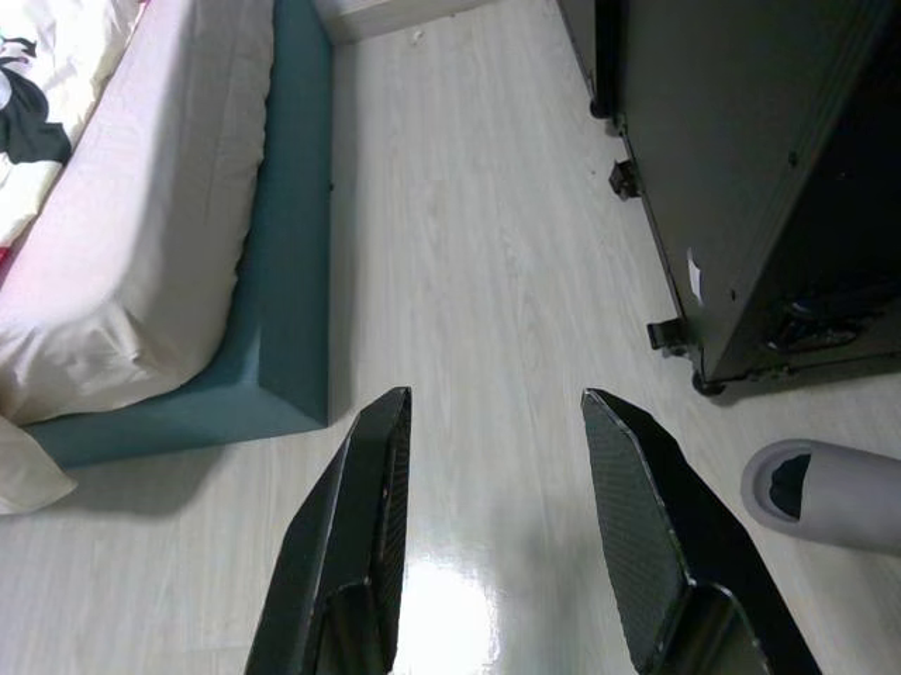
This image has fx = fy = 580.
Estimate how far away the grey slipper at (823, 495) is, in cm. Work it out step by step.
True span ≈ 11.0 cm
Endpoints: (816, 541), (833, 443)
Span in the image = √((833 − 816)² + (541 − 443)²) = 99 px
Depth = focal length × true span / span in the image = 580 × 11.0 / 99 = 64.4 cm
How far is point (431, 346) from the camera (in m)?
0.89
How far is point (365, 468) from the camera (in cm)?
8.1
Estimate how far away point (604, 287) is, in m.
0.86
